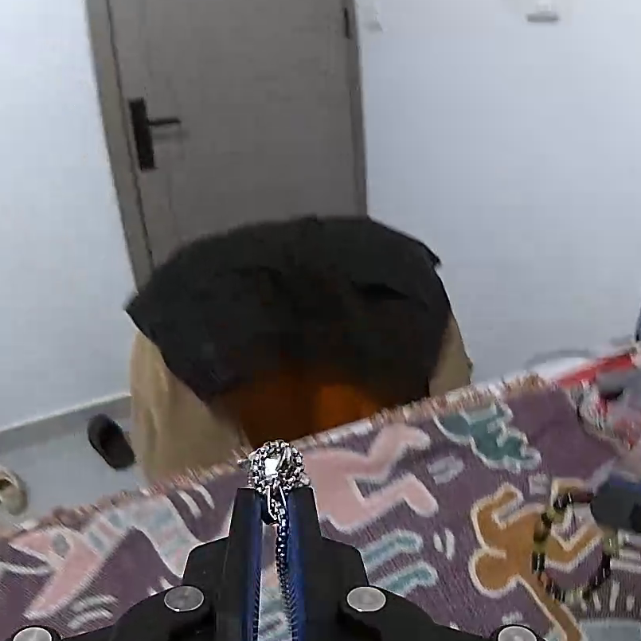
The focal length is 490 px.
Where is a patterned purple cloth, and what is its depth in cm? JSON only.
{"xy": [440, 489], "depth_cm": 49.5}
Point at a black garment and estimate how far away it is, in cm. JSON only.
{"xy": [347, 295], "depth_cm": 71.7}
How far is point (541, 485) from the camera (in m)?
0.475
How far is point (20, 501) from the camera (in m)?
1.503
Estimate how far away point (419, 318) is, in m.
0.721
